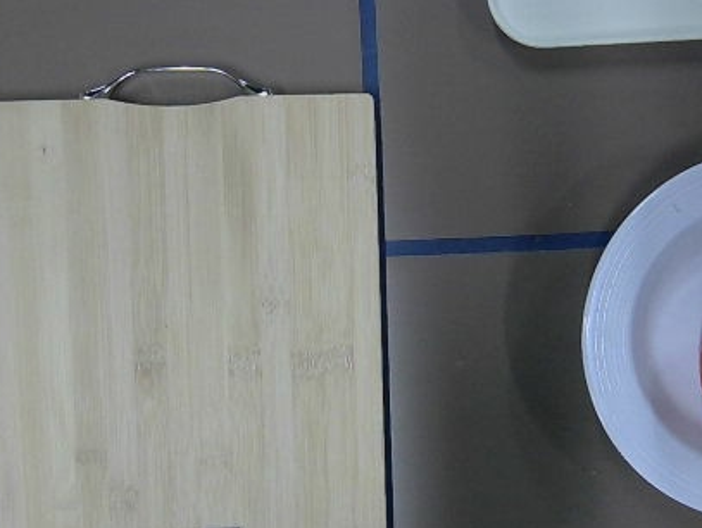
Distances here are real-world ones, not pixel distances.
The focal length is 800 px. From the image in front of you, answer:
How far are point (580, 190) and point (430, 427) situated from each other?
17.7 cm

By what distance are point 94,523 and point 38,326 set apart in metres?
0.13

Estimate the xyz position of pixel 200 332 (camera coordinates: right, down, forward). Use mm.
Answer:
(-92, 42, 503)

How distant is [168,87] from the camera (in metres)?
0.50

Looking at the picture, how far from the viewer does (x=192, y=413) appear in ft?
1.66

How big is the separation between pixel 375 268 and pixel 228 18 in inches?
6.97

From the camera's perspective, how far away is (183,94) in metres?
0.50

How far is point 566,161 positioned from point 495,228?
6.1cm

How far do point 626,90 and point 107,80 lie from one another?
319 millimetres

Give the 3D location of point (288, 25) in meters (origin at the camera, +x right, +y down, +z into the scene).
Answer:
(-0.038, -0.146, 0.492)

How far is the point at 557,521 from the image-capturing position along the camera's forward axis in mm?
504

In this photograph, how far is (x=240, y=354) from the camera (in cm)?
50.3

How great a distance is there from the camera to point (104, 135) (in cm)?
50.0

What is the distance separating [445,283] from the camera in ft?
1.63

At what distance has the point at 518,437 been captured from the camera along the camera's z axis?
0.50 m

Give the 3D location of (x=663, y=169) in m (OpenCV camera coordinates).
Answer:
(0.195, -0.059, 0.485)

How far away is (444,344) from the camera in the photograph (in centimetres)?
50.1

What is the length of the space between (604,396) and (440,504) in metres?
0.13
